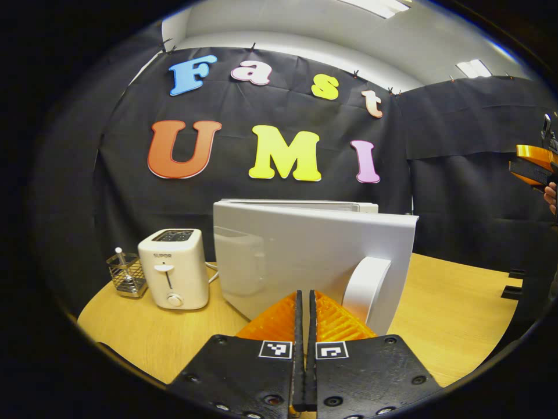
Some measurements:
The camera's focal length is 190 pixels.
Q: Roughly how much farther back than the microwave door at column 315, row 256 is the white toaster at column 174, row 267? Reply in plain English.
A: Estimated 112 mm.
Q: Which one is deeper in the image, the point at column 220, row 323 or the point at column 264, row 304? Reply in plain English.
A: The point at column 220, row 323 sits farther back.
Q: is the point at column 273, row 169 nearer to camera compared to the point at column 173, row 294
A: No
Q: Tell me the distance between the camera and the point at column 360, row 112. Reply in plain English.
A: The depth is 924 mm.
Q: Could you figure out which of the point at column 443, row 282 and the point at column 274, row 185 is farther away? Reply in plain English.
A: It's the point at column 274, row 185.
